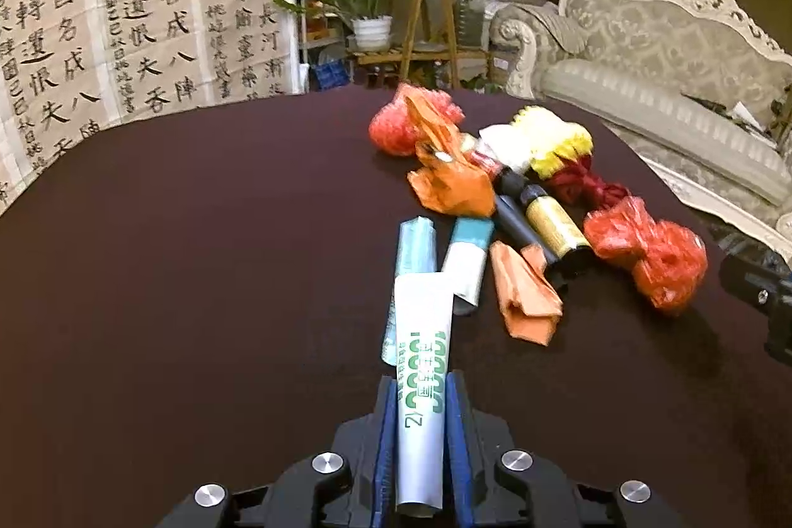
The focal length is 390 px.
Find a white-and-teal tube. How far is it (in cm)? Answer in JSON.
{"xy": [468, 262], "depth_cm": 19.9}
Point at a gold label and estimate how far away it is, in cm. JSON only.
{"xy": [551, 222], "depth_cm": 21.5}
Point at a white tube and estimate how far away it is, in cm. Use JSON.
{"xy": [423, 367], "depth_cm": 12.3}
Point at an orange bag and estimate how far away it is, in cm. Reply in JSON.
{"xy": [450, 177], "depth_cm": 21.7}
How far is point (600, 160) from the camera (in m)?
0.331
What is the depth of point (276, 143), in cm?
32.3
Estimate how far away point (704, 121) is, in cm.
117.4
